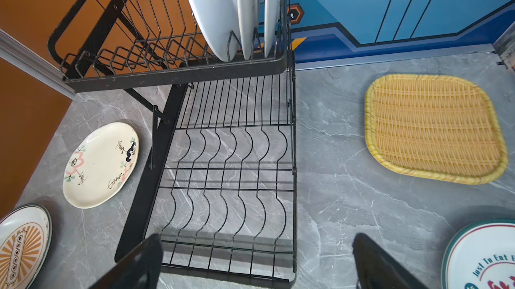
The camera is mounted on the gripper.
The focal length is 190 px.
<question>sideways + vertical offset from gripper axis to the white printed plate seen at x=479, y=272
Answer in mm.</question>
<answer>To center the white printed plate seen at x=479, y=272 on the tool axis, the gripper moves 306 mm right and 190 mm down.</answer>
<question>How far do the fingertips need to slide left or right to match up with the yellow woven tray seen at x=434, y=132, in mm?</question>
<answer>Roughly 322 mm right for the yellow woven tray seen at x=434, y=132.</answer>
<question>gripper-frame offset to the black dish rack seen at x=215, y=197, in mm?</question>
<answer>The TCP reaches the black dish rack seen at x=215, y=197 after a tool-frame translation of 89 mm left, 193 mm down and 233 mm forward.</answer>
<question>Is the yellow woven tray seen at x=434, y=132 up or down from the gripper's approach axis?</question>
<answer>In the gripper's frame, pointing straight at the yellow woven tray seen at x=434, y=132 requires the gripper to move down.</answer>
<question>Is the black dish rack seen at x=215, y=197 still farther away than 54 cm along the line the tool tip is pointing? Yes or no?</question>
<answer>No.</answer>
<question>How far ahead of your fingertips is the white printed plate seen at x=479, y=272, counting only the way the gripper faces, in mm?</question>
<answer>The white printed plate seen at x=479, y=272 is 99 mm ahead.</answer>
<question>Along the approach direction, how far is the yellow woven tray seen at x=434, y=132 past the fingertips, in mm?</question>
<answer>It's 258 mm.</answer>
